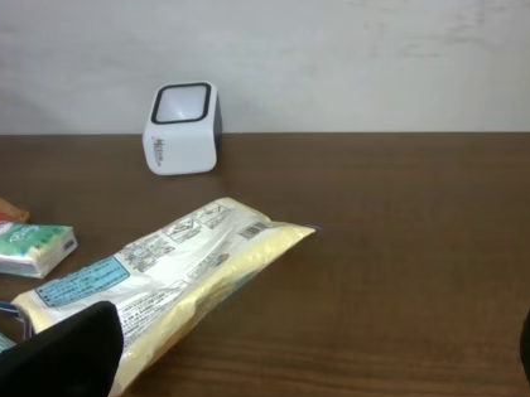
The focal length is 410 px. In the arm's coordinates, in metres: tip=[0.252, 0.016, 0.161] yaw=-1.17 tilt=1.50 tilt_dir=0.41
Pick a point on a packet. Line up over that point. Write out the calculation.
Packet: pixel (167, 277)
Spot straight below the gripper: below the picture
Offset right in the picture ≈ -0.136 m
Offset up in the picture ≈ 0.186 m
Picture right, in the arm's axes = (cos(yaw), sin(yaw)) = (cos(-1.17), sin(-1.17)) = (0.390, -0.921)
Picture up, in the arm's axes = (-sin(yaw), cos(yaw)) = (0.921, 0.390)
Move = offset right × picture right + offset up × picture up = -0.136 × (0.390, -0.921) + 0.186 × (0.921, 0.390) = (0.118, 0.198) m
Target = tip + move = (0.252, 0.016) + (0.118, 0.198) = (0.370, 0.214) m
Length of the move = √(0.118² + 0.198²) = 0.230 m
Lined up already (within 0.02 m)? 0.230 ≥ 0.02, so no
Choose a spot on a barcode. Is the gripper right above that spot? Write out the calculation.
Barcode: pixel (256, 227)
Spot straight below the gripper: below the picture
Offset right in the picture ≈ -0.066 m
Offset up in the picture ≈ 0.229 m
Picture right, in the arm's axes = (cos(yaw), sin(yaw)) = (cos(-1.17), sin(-1.17)) = (0.390, -0.921)
Picture up, in the arm's axes = (-sin(yaw), cos(yaw)) = (0.921, 0.390)
Move = offset right × picture right + offset up × picture up = -0.066 × (0.390, -0.921) + 0.229 × (0.921, 0.390) = (0.185, 0.150) m
Target = tip + move = (0.252, 0.016) + (0.185, 0.150) = (0.437, 0.166) m
Length of the move = √(0.185² + 0.150²) = 0.238 m
Lined up (within 0.02 m)? 0.238 ≥ 0.02, so no
